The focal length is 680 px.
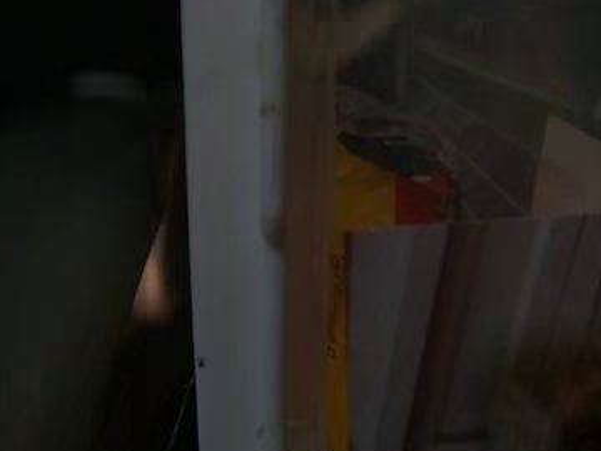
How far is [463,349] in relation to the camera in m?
0.066

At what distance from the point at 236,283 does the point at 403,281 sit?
16 millimetres

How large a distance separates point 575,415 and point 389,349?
2.0cm

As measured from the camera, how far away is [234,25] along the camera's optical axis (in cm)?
6.0

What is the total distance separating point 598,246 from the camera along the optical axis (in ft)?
0.206

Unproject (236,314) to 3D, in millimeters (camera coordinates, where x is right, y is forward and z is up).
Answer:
(-6, 62, -8)

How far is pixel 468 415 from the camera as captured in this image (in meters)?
0.068

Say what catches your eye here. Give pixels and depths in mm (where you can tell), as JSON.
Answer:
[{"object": "white lid", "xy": [234, 243], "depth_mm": 62}, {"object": "clear plastic container", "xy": [493, 261]}]

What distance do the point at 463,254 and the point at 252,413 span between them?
0.025 m

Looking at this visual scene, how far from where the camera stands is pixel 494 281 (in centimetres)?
6.4

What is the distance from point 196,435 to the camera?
7.0 cm

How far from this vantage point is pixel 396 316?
6.6cm

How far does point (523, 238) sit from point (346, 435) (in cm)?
2.7

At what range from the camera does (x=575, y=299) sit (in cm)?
6.4

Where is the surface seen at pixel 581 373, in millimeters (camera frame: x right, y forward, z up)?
(28, 66, -15)
